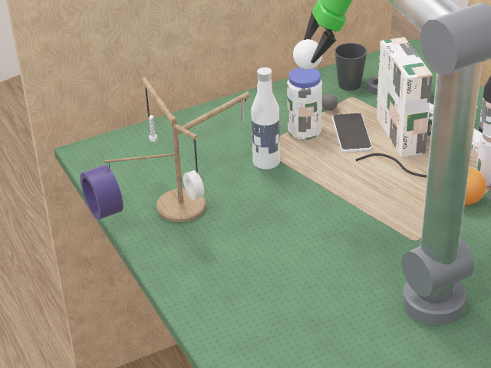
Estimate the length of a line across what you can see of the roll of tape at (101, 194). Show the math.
True size ≈ 9.7 cm
Edges: (93, 168), (109, 216)
Size in the image = √((109 - 93)² + (216 - 168)²) = 51 px
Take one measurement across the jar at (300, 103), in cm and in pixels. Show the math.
True size ≈ 7.3 cm
Edges: (288, 103), (321, 103)
Size in the image = 321 - 288 = 33 px
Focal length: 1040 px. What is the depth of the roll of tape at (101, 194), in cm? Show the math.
Distance from the camera = focal length × true size / size in the image = 1040 × 9.7 / 51 = 197.8 cm
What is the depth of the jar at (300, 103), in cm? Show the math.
Distance from the camera = focal length × true size / size in the image = 1040 × 7.3 / 33 = 230.1 cm
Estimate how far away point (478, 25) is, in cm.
155.0
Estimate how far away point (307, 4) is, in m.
2.66
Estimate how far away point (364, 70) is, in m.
2.60
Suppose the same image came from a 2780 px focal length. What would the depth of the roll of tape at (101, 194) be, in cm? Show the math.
Distance from the camera = focal length × true size / size in the image = 2780 × 9.7 / 51 = 528.7 cm
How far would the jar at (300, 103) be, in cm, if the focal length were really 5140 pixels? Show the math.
Distance from the camera = focal length × true size / size in the image = 5140 × 7.3 / 33 = 1137.0 cm
